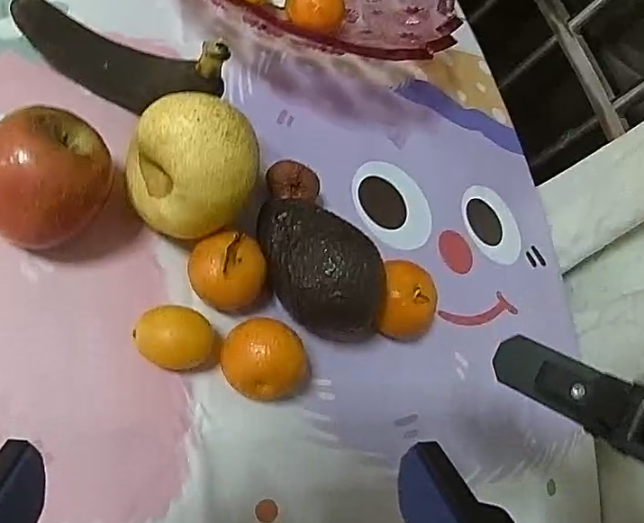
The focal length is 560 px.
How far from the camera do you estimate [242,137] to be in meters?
0.252

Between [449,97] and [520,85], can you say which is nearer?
[449,97]

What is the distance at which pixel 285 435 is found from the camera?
281mm

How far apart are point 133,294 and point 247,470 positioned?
0.107 metres

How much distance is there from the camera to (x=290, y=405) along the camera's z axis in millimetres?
289

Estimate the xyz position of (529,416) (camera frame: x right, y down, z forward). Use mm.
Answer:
(157, 109, 380)

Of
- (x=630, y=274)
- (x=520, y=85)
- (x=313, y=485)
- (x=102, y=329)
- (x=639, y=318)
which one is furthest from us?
(x=520, y=85)

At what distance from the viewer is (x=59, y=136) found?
225 mm

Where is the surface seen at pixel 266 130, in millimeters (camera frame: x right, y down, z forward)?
(-34, -85, 354)

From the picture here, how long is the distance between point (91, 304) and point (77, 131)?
0.086m

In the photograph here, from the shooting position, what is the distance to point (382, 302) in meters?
0.291

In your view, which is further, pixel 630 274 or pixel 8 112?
pixel 630 274

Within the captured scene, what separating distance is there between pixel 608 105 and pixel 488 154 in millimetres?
207

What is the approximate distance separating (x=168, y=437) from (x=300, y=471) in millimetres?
73

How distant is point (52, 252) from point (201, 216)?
0.080 meters

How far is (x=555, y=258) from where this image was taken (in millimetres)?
467

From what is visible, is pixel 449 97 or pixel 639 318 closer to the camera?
pixel 639 318

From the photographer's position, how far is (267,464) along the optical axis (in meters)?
0.270

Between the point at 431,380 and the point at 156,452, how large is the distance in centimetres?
18.0

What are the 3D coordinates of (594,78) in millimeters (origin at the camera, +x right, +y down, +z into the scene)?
(319, -209, 559)

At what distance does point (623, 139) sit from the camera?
41.1cm

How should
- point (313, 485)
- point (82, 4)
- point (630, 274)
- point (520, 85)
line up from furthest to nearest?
point (520, 85)
point (630, 274)
point (82, 4)
point (313, 485)

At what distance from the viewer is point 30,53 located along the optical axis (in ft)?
0.957
